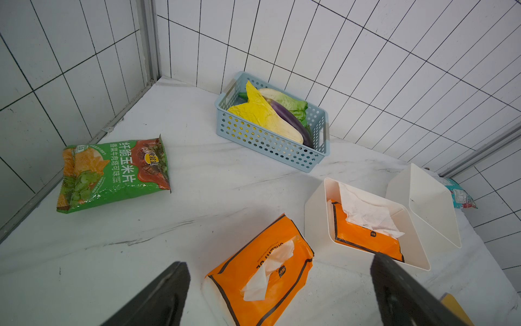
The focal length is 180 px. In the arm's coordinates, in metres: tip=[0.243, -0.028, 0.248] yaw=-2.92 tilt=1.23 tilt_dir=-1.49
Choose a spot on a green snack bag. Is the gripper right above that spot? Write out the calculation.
Green snack bag: at (111, 172)
Spot straight below the gripper: (209, 313)
Offset right in the image ≈ -0.189 m
Offset up in the image ≈ 0.158 m
Image right, in the arm's axes = (cos(yaw), sin(yaw)) = (cos(-2.92), sin(-2.92)) = (-0.976, -0.220)
Image up, in the arm's axes = (-sin(yaw), cos(yaw)) = (0.220, -0.976)
Move = offset right · image right + offset up · image up = -0.189 · (-0.976, -0.220) + 0.158 · (0.220, -0.976) = (0.219, -0.113) m
New position = tip + move = (0.243, -0.028) + (0.219, -0.113) = (0.462, -0.141) m
Distance to move = √(0.219² + (-0.113)²) = 0.246 m
Lined up (within 0.02 m)? 0.246 ≥ 0.02, so no
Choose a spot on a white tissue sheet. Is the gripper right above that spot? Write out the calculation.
White tissue sheet: at (371, 216)
Spot straight below the gripper: (209, 313)
Offset right in the image ≈ 0.276 m
Offset up in the image ≈ 0.145 m
Image right, in the arm's axes = (cos(yaw), sin(yaw)) = (cos(-2.92), sin(-2.92)) = (-0.976, -0.220)
Image up, in the arm's axes = (-sin(yaw), cos(yaw)) = (0.220, -0.976)
Move = offset right · image right + offset up · image up = 0.276 · (-0.976, -0.220) + 0.145 · (0.220, -0.976) = (-0.237, -0.202) m
New position = tip + move = (0.243, -0.028) + (-0.237, -0.202) = (0.006, -0.230) m
Distance to move = √((-0.237)² + (-0.202)²) = 0.311 m
Lined up (within 0.02 m)? 0.311 ≥ 0.02, so no
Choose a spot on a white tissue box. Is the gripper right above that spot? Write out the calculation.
White tissue box: at (335, 254)
Spot straight below the gripper: (209, 313)
Offset right in the image ≈ 0.193 m
Offset up in the image ≈ 0.079 m
Image right, in the arm's axes = (cos(yaw), sin(yaw)) = (cos(-2.92), sin(-2.92)) = (-0.976, -0.220)
Image up, in the arm's axes = (-sin(yaw), cos(yaw)) = (0.220, -0.976)
Move = offset right · image right + offset up · image up = 0.193 · (-0.976, -0.220) + 0.079 · (0.220, -0.976) = (-0.171, -0.120) m
New position = tip + move = (0.243, -0.028) + (-0.171, -0.120) = (0.072, -0.148) m
Distance to move = √((-0.171)² + (-0.120)²) = 0.209 m
Lined up (within 0.02 m)? 0.209 ≥ 0.02, so no
